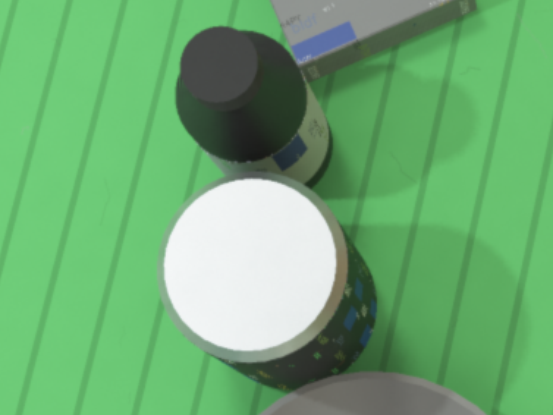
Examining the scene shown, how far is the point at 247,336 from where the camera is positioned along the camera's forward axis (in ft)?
2.17

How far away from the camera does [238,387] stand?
2.525 feet

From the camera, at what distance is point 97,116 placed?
80.6cm

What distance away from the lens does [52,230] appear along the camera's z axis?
0.80m

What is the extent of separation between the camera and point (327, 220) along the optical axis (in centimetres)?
66.6

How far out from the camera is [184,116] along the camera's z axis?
2.290ft

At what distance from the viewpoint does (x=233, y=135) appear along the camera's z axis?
68.7 centimetres

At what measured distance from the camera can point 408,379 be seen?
2.405 feet

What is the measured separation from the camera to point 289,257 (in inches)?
26.16
